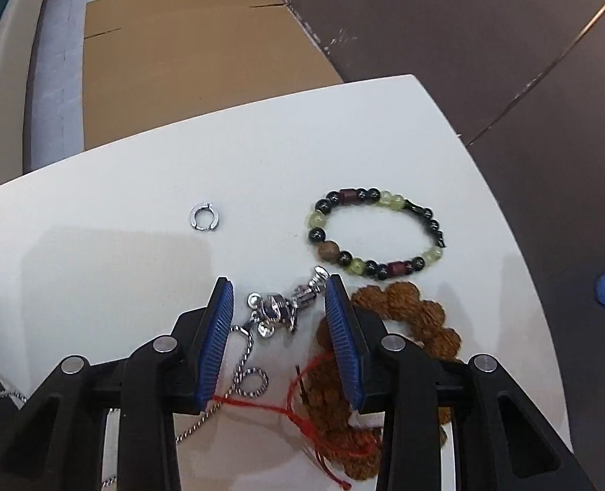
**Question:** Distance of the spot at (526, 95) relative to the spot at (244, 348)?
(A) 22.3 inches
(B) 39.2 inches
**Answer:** (A)

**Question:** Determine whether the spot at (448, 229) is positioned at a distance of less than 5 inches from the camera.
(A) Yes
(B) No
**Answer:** (B)

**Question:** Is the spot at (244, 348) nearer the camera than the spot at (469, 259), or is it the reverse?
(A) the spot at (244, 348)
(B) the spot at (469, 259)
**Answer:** (A)

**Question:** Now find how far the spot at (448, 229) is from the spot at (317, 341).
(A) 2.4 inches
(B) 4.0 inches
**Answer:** (B)

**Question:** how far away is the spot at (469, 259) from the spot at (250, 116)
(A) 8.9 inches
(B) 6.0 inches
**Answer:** (B)

